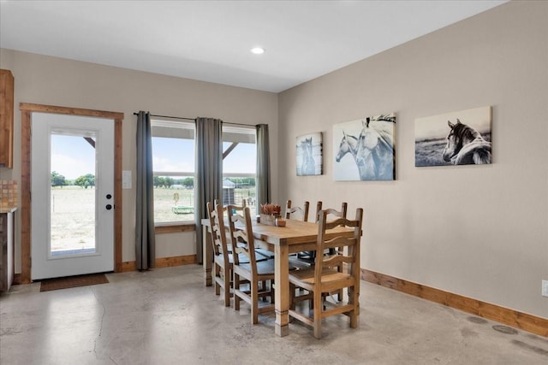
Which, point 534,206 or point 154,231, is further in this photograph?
point 154,231

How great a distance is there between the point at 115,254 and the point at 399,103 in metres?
4.14

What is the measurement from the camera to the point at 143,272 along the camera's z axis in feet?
15.4

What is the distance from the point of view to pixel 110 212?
181 inches

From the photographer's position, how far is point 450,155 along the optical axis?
3.33 metres

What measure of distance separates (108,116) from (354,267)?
375 centimetres

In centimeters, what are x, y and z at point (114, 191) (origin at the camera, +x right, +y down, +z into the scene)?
(-218, 12, 462)

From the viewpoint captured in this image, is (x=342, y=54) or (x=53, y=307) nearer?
(x=53, y=307)

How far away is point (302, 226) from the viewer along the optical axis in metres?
3.45

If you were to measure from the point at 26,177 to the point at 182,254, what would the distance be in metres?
2.23

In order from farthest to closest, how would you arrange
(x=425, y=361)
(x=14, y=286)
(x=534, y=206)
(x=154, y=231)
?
1. (x=154, y=231)
2. (x=14, y=286)
3. (x=534, y=206)
4. (x=425, y=361)

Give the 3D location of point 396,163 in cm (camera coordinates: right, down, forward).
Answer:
(141, -22, 392)

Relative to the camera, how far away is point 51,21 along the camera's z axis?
3.35 metres

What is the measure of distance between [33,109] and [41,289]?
84.8 inches

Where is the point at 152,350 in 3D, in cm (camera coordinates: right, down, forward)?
(-89, 123, 248)

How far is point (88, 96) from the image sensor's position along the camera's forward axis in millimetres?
4488

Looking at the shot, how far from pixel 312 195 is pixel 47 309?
3.55m

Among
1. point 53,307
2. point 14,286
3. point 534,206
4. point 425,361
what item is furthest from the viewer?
point 14,286

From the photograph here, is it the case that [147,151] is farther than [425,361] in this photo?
Yes

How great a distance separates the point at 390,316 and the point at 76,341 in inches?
104

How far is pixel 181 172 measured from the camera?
5.20 metres

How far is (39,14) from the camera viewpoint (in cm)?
320

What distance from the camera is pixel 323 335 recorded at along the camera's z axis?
8.94ft
